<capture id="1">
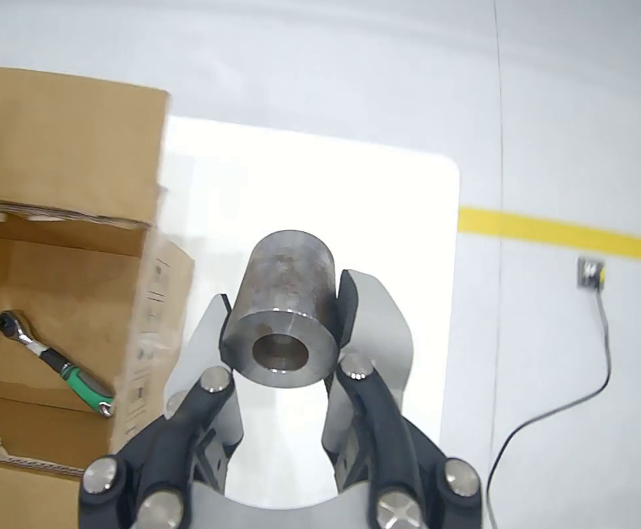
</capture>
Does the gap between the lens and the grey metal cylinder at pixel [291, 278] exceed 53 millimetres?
Yes
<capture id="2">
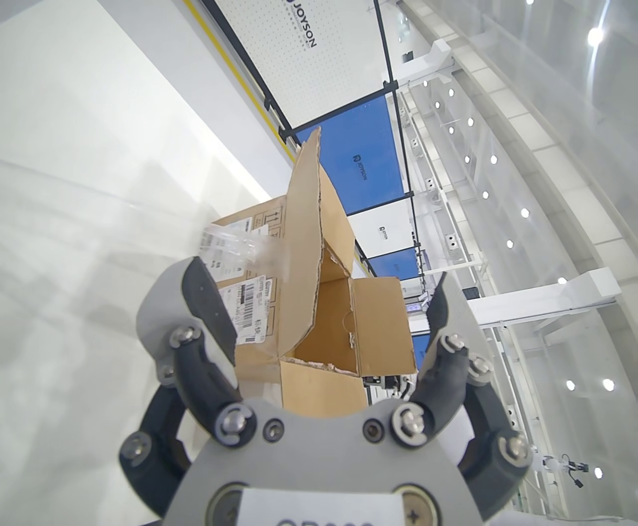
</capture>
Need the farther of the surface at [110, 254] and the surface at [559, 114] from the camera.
The surface at [559, 114]
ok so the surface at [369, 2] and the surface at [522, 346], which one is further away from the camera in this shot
The surface at [522, 346]
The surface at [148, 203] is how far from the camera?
309 millimetres
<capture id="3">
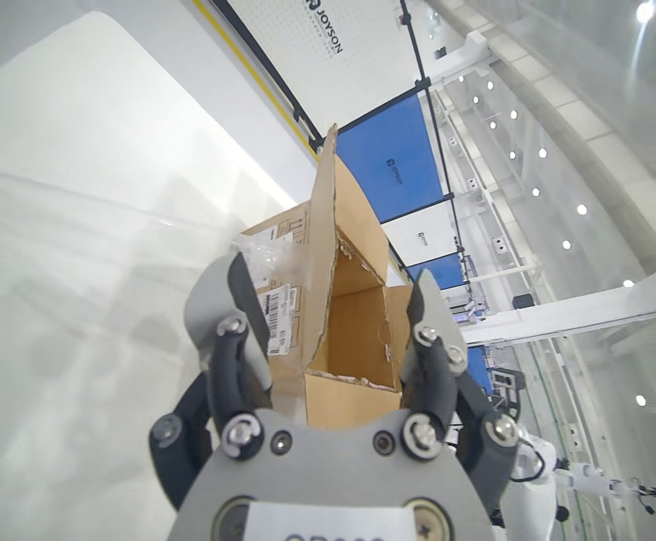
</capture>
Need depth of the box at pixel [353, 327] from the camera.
550 millimetres
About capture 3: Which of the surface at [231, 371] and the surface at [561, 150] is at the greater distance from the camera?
The surface at [561, 150]
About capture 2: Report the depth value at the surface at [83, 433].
194 millimetres
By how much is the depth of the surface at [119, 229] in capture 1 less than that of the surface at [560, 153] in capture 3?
4110 millimetres
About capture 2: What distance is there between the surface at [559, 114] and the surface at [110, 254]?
6172 millimetres
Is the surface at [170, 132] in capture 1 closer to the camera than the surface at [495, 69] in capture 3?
Yes
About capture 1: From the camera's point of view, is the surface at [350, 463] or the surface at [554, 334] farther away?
The surface at [554, 334]
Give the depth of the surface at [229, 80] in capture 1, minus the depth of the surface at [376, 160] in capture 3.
-1449 millimetres
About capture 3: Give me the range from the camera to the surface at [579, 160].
4074 millimetres
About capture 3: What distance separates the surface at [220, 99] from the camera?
1386 millimetres
